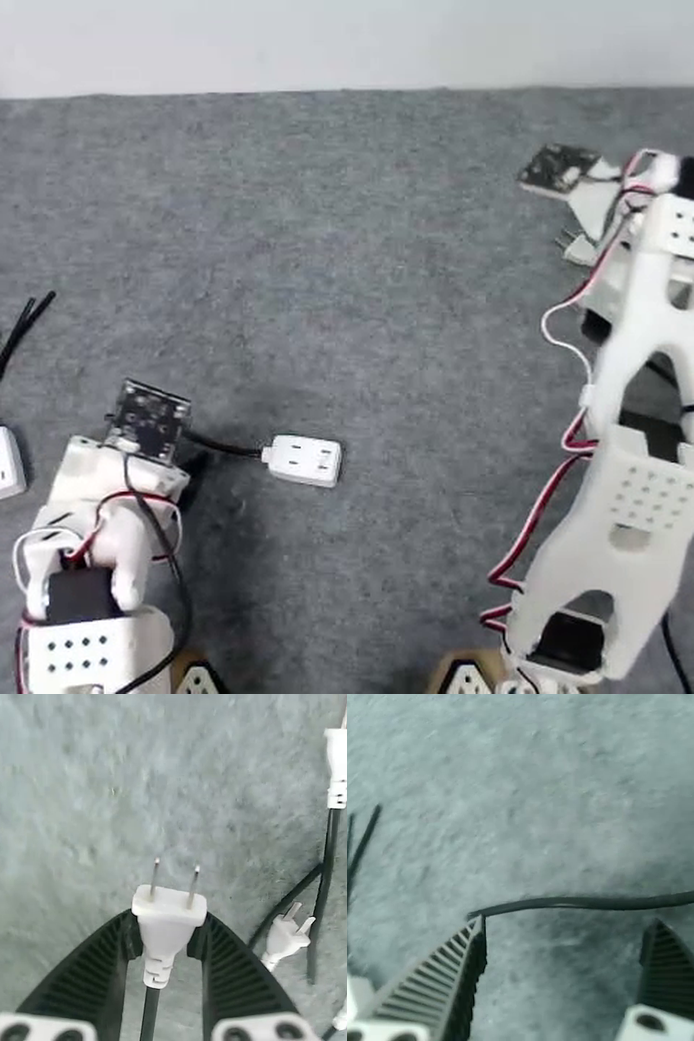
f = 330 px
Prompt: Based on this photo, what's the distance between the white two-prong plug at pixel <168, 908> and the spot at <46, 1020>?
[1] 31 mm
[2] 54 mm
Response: [2]

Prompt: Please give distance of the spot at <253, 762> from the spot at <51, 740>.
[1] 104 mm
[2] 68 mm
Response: [1]

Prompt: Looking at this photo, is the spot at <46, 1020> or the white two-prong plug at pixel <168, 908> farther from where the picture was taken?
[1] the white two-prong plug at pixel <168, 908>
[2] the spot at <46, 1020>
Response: [1]

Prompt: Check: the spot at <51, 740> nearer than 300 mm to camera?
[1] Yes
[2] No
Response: [1]

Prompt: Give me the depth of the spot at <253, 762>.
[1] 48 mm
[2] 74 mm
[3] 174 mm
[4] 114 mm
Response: [3]

